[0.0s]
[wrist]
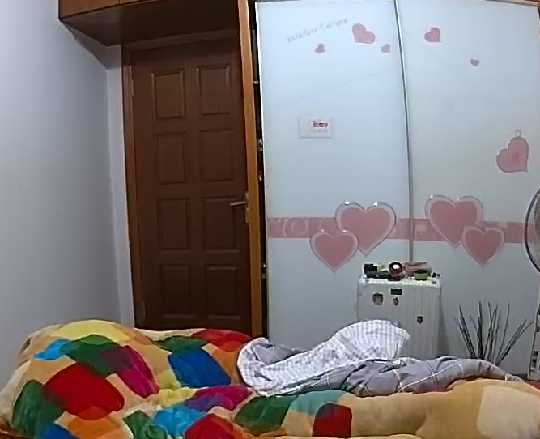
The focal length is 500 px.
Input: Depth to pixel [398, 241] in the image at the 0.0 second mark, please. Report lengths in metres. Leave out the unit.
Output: 2.36
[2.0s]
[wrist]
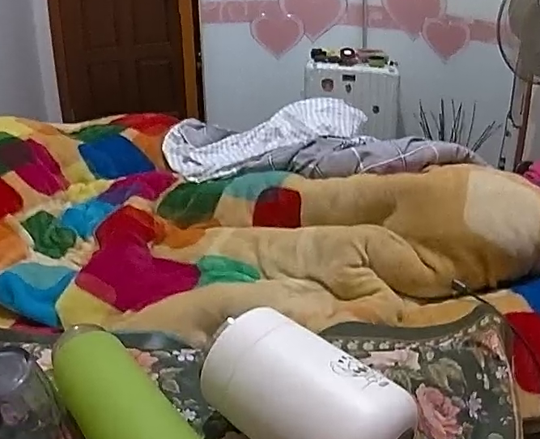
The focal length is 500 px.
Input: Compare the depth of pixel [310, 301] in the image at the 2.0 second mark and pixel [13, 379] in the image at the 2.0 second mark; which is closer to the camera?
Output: pixel [13, 379] in the image at the 2.0 second mark
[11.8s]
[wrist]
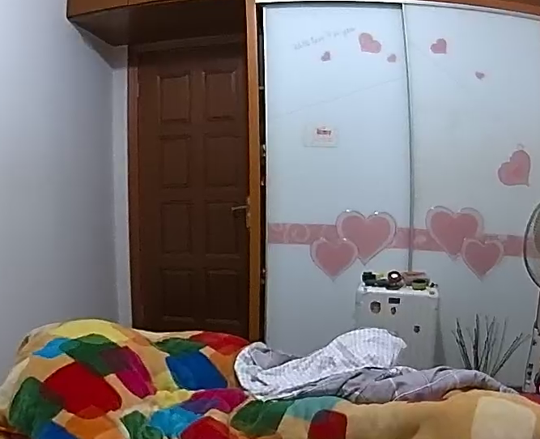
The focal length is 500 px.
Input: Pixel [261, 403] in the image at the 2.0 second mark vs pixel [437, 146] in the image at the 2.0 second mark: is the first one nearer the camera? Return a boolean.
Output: True
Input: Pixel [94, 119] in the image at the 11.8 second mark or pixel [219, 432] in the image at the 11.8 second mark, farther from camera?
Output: pixel [94, 119] in the image at the 11.8 second mark
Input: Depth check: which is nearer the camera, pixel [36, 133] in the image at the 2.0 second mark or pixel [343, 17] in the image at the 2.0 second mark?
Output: pixel [36, 133] in the image at the 2.0 second mark
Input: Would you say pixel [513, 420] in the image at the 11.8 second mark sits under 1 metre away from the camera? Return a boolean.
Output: True
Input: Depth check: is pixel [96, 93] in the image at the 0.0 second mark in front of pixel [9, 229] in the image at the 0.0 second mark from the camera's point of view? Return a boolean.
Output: False
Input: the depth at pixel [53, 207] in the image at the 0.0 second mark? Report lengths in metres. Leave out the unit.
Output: 2.46
